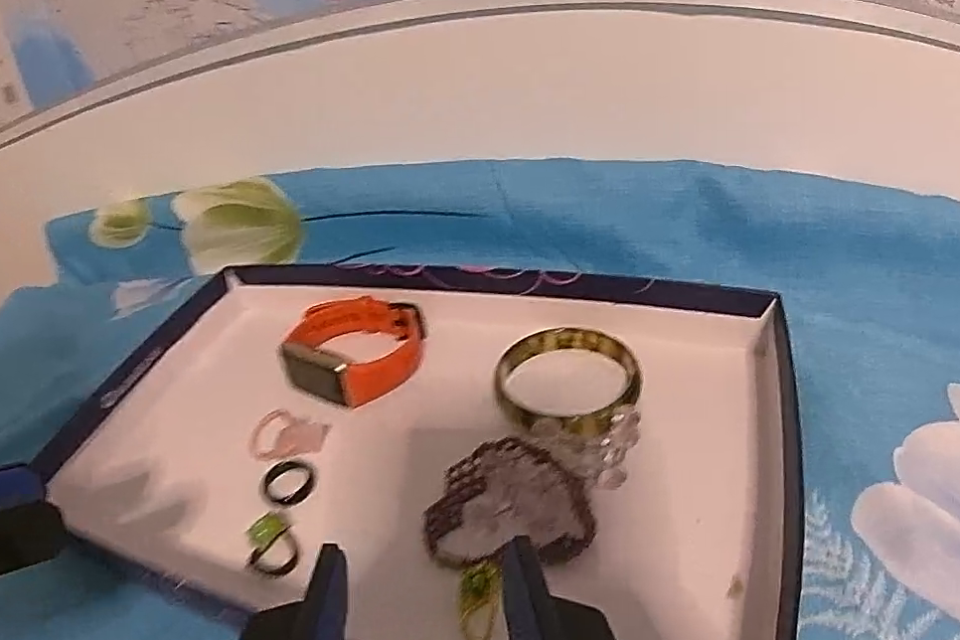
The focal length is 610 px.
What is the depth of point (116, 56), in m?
0.38
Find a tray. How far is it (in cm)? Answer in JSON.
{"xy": [692, 563], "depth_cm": 17.9}
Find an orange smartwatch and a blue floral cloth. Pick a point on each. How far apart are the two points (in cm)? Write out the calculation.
Orange smartwatch: at (327, 375), depth ~ 26.0 cm
Blue floral cloth: at (934, 442), depth ~ 18.2 cm
Difference across the image ~ 25.0 cm
Depth difference = 26.0 - 18.2 = 7.8 cm
Straight-line distance = sqrt(difference across the image**2 + depth difference**2) = sqrt(25.0**2 + 7.8**2) = 26.2 cm
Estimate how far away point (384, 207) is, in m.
0.38
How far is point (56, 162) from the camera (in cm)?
48.1
